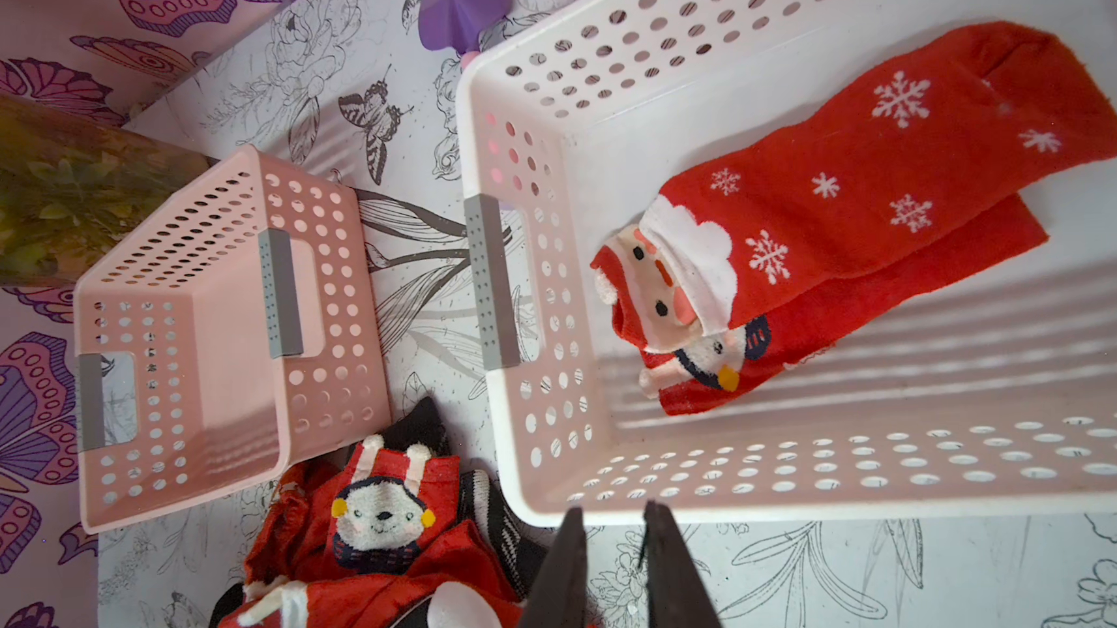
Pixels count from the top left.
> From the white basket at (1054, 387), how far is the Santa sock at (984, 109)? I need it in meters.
Straight-line distance, the white basket at (1054, 387) to the Santa sock at (984, 109): 0.111 m.
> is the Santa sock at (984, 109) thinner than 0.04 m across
nope
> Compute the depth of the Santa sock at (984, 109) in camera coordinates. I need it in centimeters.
Measured from the camera, the Santa sock at (984, 109) is 17.3 cm away.
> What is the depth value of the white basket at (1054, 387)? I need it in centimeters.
Looking through the camera, the white basket at (1054, 387) is about 18.4 cm away.
